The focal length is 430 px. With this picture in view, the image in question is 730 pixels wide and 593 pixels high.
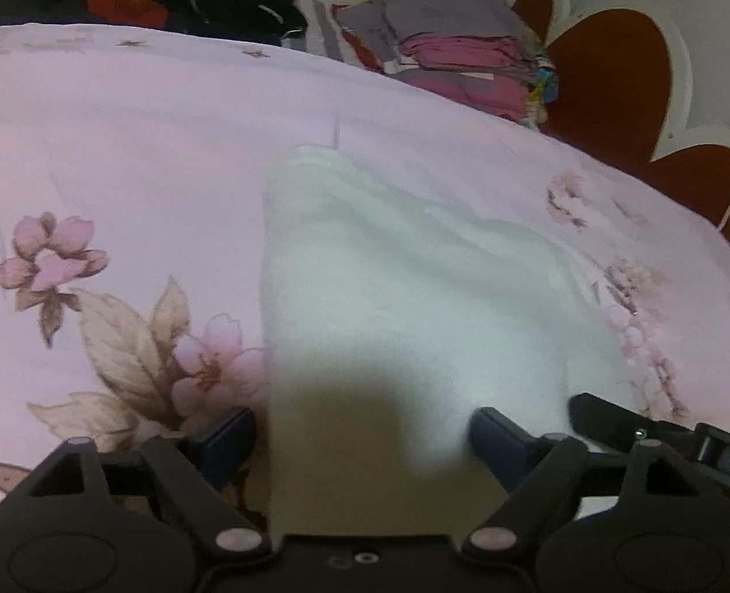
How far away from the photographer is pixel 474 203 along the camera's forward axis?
296 mm

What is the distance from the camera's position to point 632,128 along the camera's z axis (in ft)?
3.359

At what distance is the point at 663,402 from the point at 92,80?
0.470 m

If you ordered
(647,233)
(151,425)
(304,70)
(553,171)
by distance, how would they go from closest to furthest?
(151,425) < (304,70) < (553,171) < (647,233)

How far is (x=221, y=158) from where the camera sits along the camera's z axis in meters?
0.216

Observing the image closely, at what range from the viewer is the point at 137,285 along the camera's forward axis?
15.5 cm

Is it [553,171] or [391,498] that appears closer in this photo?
[391,498]

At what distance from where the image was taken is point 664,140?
92.7 centimetres

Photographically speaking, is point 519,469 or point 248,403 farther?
point 248,403

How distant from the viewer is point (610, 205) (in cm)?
43.0

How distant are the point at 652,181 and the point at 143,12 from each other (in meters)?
1.359

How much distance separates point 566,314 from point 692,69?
1.215 meters

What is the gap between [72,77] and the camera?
208mm

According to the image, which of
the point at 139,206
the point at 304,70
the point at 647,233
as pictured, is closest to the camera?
the point at 139,206

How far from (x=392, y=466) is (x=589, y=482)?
2.75 inches

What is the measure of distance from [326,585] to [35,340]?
141mm

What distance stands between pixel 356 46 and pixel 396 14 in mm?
207

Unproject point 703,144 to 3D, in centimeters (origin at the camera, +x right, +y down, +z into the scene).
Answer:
(88.1, -41.0, 81.3)

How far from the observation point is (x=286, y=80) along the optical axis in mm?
293

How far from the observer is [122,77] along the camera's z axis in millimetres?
227

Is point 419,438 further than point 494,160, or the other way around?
point 494,160

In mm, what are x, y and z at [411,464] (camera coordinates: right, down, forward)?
(16, 57, 139)

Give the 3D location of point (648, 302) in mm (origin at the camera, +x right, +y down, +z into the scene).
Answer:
(266, 3, 340)
